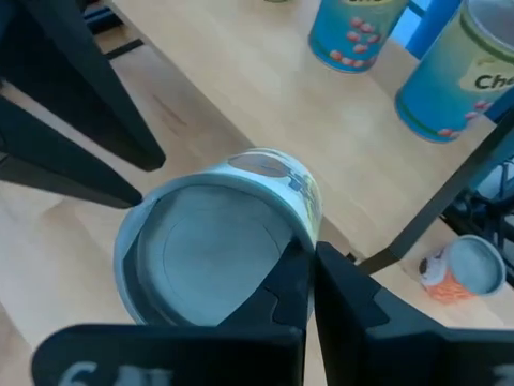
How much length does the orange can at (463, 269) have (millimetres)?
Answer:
84
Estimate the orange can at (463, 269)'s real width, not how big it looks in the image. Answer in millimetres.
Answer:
55
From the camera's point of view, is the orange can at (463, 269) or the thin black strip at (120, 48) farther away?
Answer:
thin black strip
